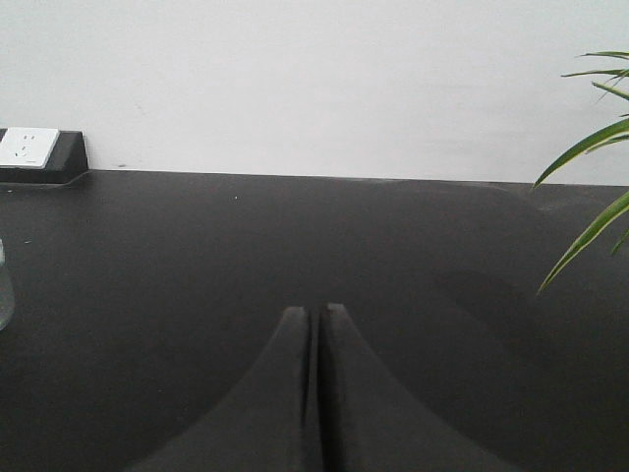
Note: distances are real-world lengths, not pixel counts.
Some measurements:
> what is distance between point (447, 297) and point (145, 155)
0.598 m.
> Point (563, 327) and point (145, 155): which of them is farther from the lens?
Point (145, 155).
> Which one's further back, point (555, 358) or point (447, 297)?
Point (447, 297).
